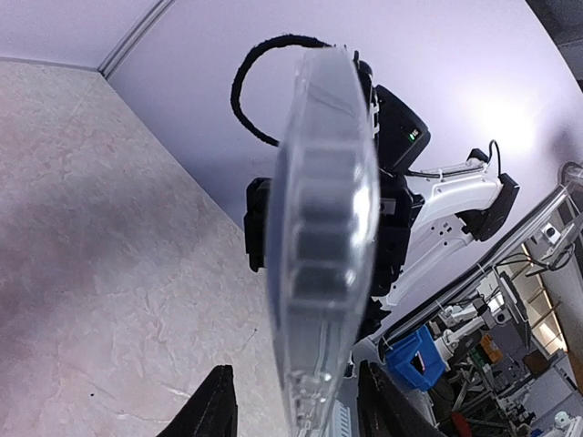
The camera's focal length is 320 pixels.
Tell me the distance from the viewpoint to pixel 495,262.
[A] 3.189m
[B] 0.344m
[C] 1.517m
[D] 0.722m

[D]

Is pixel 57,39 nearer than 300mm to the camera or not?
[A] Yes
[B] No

[B]

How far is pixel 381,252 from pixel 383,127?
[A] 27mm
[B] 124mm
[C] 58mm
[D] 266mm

[B]

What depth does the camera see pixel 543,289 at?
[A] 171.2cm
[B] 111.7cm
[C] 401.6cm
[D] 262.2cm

[C]

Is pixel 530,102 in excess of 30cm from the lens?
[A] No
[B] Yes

[B]

